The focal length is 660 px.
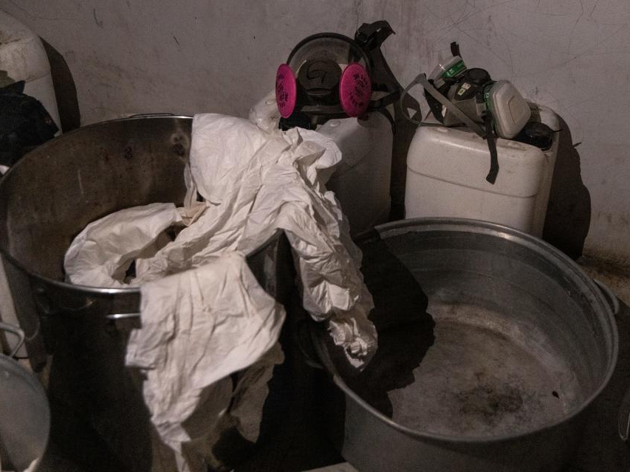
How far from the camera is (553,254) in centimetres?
140

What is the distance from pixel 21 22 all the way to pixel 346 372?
4.74 feet

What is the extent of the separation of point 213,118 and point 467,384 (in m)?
0.79

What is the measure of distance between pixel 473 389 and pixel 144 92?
1.34 m

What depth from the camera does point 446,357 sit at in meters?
1.53

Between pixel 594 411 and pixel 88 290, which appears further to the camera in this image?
pixel 594 411

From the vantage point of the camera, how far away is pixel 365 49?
1582mm

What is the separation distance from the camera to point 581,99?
1.55 m

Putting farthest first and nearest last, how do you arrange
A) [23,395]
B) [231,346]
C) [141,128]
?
[141,128] > [23,395] > [231,346]

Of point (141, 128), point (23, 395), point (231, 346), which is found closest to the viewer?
point (231, 346)

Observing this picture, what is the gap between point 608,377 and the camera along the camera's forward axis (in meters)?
1.11

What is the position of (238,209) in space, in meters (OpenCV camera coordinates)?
(-0.15, -0.05, 1.27)

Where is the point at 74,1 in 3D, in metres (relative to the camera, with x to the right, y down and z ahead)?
(-0.71, -0.70, 1.98)

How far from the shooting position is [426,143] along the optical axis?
58.5 inches

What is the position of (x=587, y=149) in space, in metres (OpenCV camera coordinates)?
(0.67, -0.21, 1.62)

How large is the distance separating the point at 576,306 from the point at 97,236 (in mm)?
986

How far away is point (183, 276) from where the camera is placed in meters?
0.98

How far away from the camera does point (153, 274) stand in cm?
126

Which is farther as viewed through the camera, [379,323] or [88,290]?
[379,323]

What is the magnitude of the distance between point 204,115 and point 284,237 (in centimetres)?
37

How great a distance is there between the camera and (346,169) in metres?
1.49

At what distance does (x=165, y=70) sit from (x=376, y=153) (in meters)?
0.78
